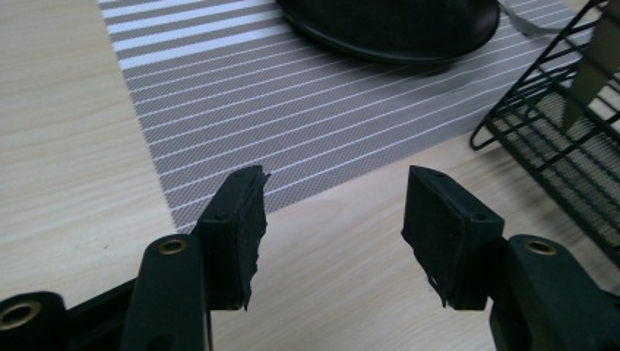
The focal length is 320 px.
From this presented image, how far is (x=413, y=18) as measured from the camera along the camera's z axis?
0.960 feet

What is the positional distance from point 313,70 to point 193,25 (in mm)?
112

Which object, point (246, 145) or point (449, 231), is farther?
point (246, 145)

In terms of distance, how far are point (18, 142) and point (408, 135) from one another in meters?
0.26

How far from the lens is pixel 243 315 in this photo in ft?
0.52

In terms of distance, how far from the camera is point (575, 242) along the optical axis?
0.20 metres

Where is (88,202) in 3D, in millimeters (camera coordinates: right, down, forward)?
(-127, 15, 180)

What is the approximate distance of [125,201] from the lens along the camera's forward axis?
18.3 cm

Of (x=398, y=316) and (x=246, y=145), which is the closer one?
(x=398, y=316)

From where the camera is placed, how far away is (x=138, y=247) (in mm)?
170

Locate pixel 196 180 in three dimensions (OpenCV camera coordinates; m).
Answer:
(-0.069, 0.003, 0.194)

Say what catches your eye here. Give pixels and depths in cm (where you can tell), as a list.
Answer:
- plate (395,25): 28.3 cm
- rack (563,138)

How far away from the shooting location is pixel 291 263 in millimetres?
174

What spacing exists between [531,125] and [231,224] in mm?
235

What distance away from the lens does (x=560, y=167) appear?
0.23 metres

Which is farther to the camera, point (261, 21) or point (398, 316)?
point (261, 21)

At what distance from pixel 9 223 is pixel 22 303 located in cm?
15.9

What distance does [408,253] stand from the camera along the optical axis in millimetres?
184
